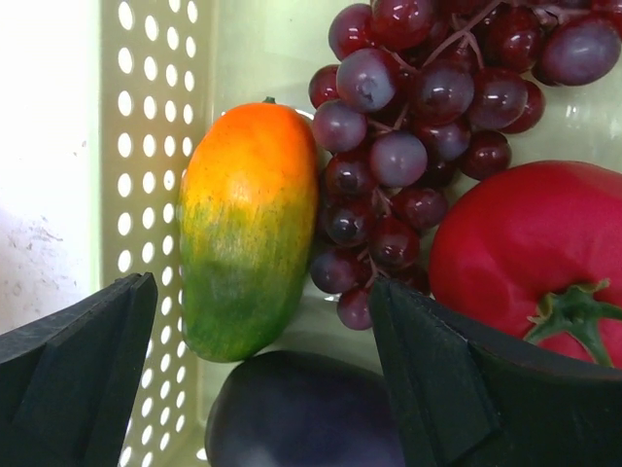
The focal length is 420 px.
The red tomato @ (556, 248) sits 13.4 centimetres from the camera.
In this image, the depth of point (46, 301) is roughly 25.6 centimetres.
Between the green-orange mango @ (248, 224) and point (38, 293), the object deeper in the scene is point (38, 293).
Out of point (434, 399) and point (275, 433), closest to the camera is point (434, 399).
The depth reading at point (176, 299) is 20.4 centimetres.
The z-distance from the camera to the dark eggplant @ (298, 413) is 16.8 centimetres.
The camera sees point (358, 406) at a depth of 17.1 centimetres.
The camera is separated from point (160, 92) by 16.9 centimetres.
